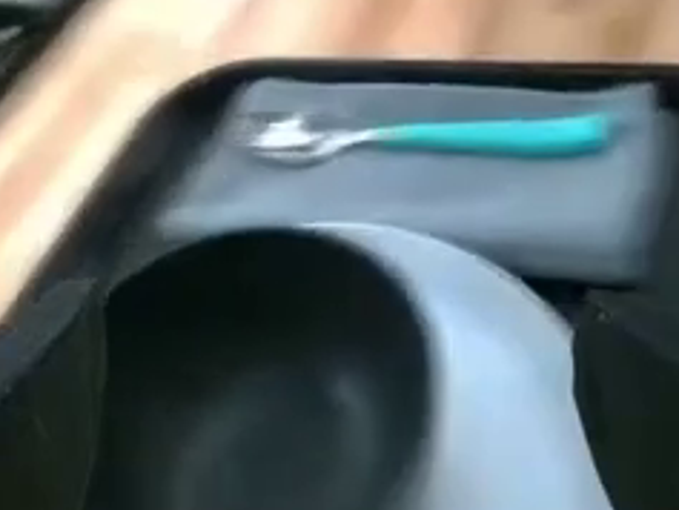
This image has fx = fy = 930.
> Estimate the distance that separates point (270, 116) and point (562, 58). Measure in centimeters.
16.4 centimeters.
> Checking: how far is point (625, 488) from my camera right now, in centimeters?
9.8 centimeters.
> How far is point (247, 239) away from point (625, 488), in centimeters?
27.8 centimeters.
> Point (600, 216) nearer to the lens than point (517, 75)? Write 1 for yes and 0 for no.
1
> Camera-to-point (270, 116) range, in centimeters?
52.2 centimeters.
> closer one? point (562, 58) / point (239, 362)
Point (239, 362).
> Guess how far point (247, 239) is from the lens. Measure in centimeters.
36.7 centimeters.
